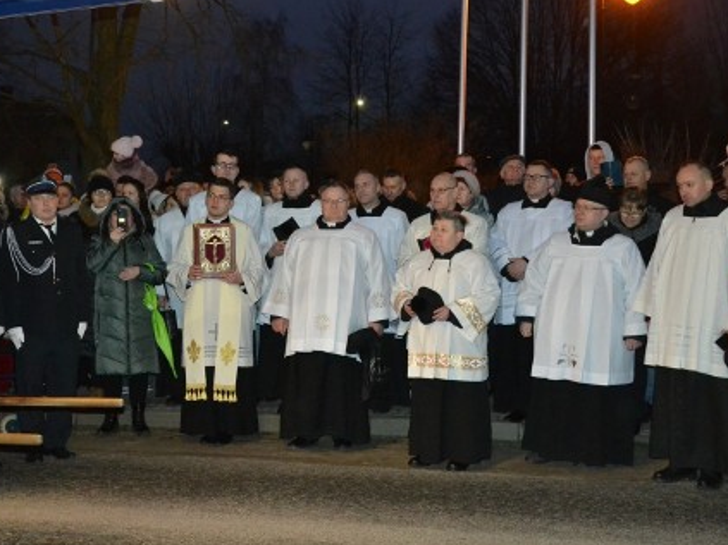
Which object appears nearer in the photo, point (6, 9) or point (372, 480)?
point (6, 9)

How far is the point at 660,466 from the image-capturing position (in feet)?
29.5

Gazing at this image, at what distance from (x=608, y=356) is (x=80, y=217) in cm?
534

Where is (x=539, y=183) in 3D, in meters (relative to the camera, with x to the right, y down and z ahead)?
(1.55, -0.79, 10.57)

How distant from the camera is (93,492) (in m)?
7.91

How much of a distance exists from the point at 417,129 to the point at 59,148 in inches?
511

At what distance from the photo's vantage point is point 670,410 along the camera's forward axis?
8.50 metres

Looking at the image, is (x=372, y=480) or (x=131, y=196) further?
(x=131, y=196)

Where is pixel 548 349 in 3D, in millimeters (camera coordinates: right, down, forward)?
(1409, 594, 9186)

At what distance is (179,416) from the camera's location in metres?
10.8

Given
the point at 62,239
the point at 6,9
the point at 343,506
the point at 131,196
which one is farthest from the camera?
the point at 131,196

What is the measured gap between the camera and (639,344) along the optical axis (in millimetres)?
9000

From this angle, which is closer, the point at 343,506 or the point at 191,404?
the point at 343,506

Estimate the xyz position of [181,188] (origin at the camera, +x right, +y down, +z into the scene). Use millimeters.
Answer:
(-1879, -869, 12152)

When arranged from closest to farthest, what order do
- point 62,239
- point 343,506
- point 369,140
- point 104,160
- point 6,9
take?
1. point 6,9
2. point 343,506
3. point 62,239
4. point 104,160
5. point 369,140

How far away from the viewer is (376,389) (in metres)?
10.5

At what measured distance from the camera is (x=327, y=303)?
31.6 feet

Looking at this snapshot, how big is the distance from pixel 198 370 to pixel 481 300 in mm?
2587

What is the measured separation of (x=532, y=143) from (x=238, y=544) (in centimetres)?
3506

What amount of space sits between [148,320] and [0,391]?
1719mm

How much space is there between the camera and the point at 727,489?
8242 mm

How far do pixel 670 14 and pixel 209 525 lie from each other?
34801 mm

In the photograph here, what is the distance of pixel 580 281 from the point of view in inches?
359
